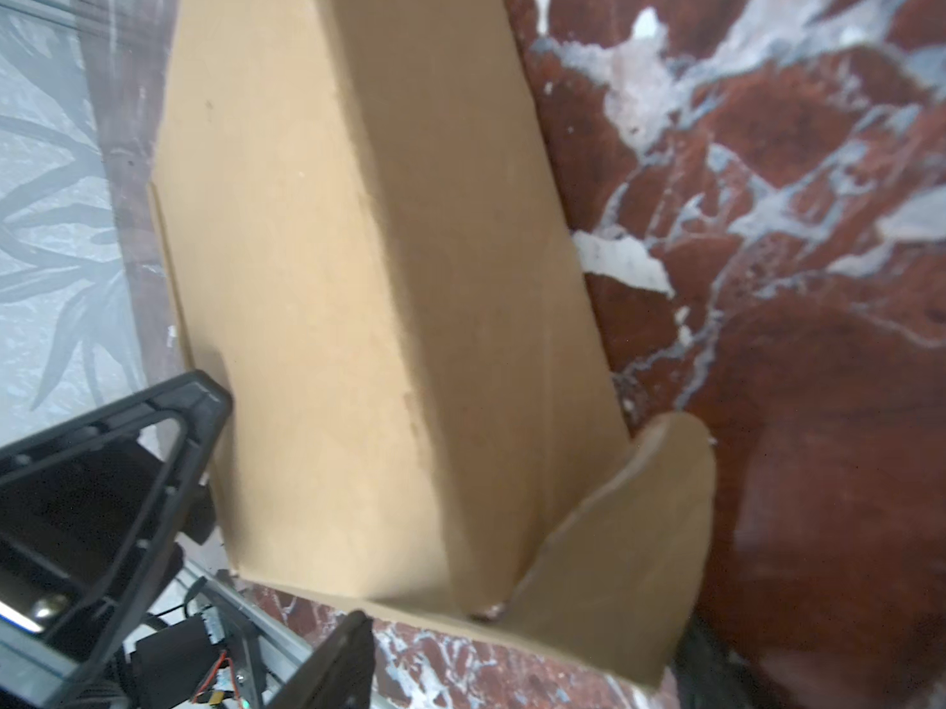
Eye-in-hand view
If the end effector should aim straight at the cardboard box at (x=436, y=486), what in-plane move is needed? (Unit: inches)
Left 0.5 inches, up 1.8 inches.
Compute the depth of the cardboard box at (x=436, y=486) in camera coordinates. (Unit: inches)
Roughly 2.6 inches.
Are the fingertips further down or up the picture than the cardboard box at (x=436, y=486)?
Down.
